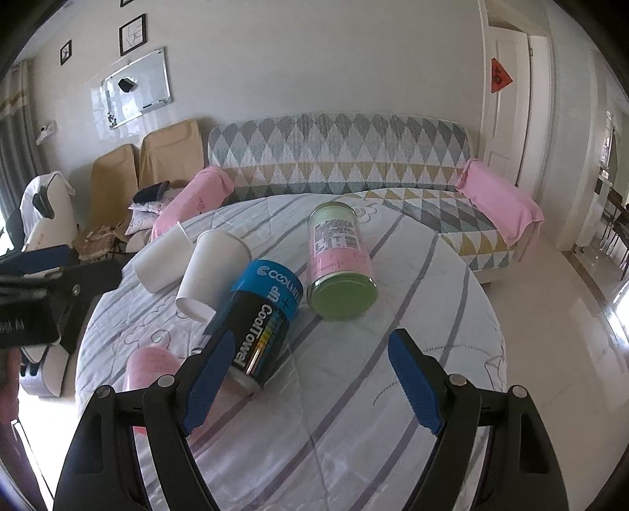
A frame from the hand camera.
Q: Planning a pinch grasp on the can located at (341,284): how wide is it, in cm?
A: ~6.0 cm
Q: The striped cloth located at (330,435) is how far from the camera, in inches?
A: ~6.0 in
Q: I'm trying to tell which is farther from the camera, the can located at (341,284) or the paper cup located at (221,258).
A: the paper cup
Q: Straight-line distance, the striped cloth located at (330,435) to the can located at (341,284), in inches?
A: ~5.0 in
